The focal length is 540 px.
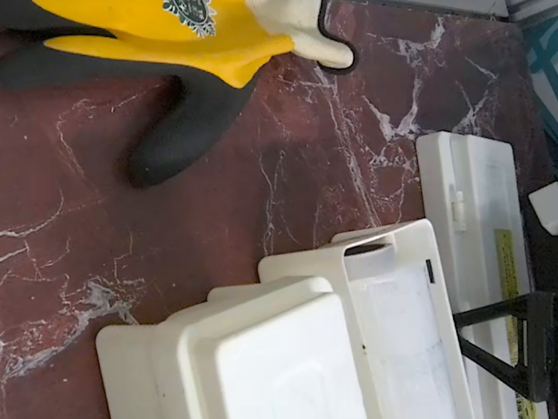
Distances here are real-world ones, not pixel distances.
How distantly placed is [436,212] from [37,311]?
0.341 m

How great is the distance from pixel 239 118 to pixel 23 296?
0.573ft

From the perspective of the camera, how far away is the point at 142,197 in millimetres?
283

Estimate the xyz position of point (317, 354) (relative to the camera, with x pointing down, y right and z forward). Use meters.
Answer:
(0.054, 0.013, 0.229)

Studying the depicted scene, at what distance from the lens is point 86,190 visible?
0.848ft

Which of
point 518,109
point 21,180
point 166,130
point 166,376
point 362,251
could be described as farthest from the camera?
point 518,109

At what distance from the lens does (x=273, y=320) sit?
214 mm

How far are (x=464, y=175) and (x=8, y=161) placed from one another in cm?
36.4

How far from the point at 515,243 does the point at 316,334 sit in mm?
338

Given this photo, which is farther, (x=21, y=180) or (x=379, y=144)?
(x=379, y=144)

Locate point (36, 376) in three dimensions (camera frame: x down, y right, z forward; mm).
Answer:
(72, -109, 227)

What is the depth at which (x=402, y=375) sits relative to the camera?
1.060 feet

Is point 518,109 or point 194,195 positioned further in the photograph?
point 518,109

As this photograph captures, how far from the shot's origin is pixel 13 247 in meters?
0.225

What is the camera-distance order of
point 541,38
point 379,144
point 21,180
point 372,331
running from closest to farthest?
point 21,180, point 372,331, point 379,144, point 541,38

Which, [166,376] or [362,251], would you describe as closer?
[166,376]

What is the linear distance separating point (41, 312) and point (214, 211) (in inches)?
4.75

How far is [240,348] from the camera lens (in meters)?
0.200

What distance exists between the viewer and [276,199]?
1.184ft

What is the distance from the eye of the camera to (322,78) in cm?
41.4

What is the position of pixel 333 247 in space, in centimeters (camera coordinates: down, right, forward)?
(1.9, 2.5, 30.2)

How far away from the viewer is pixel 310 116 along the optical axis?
0.399 meters

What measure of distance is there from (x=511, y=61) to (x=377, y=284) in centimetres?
43.6
